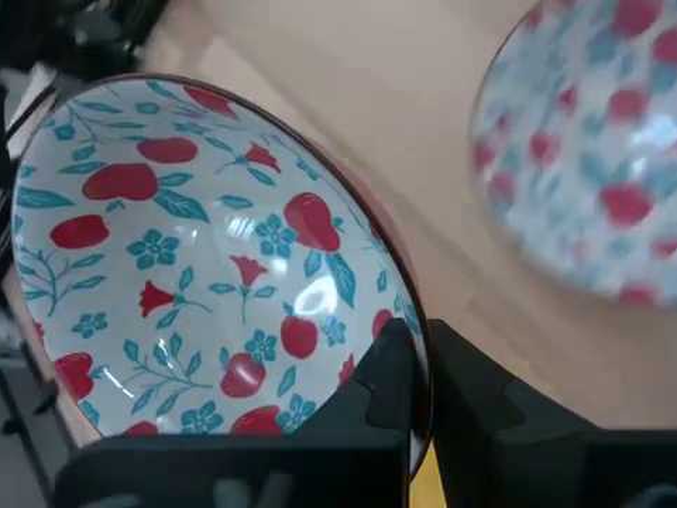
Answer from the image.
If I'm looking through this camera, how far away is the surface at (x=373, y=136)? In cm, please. 42.3 cm
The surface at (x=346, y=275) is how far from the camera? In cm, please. 13.9 cm
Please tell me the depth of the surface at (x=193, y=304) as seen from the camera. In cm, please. 16.1 cm
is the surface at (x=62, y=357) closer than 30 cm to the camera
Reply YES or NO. YES
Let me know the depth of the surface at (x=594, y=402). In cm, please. 31.0 cm
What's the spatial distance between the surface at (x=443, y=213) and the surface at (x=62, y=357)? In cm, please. 29.9 cm
